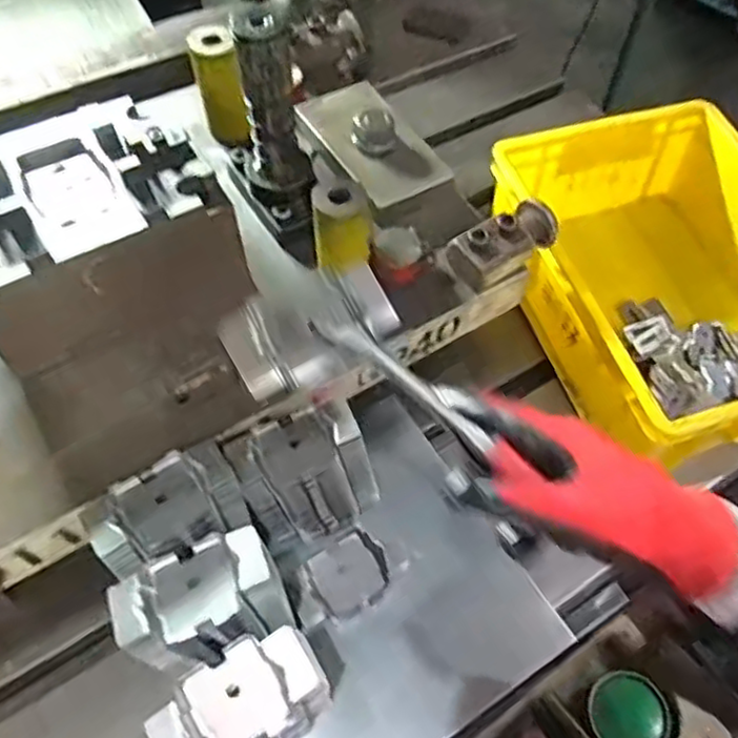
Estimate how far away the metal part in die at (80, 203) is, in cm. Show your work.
Endpoints: (50, 141), (101, 246)
Physical size ≈ 8.0 cm
Apparent size = √((101 - 50)² + (246 - 141)²) = 117 px
Focal length ≈ 710 px
Distance from the camera = focal length × physical size / apparent size = 710 × 8.0 / 117 = 48.5 cm
